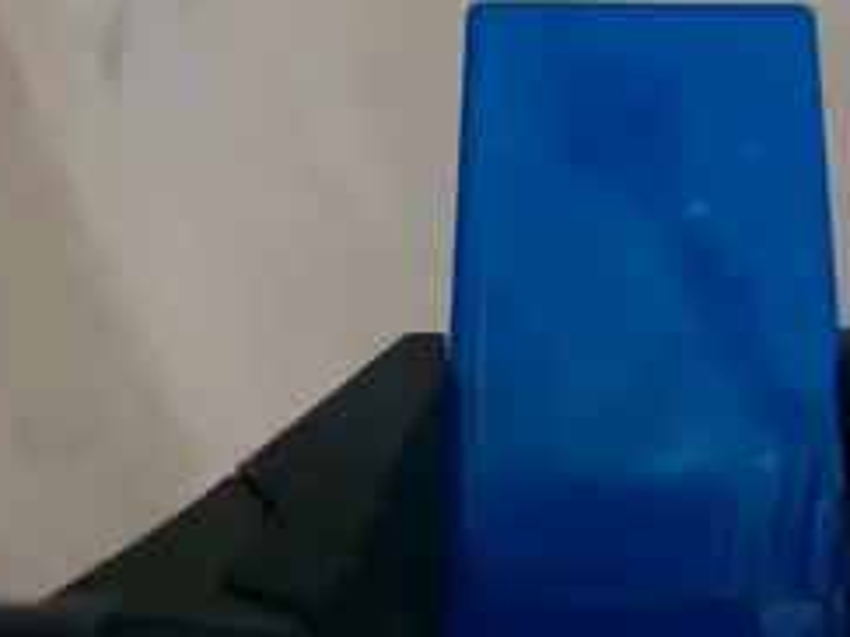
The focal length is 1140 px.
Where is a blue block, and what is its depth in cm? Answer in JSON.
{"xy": [648, 516], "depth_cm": 9.8}
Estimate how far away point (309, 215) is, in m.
0.180
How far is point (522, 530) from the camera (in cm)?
9.7
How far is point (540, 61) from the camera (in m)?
0.116
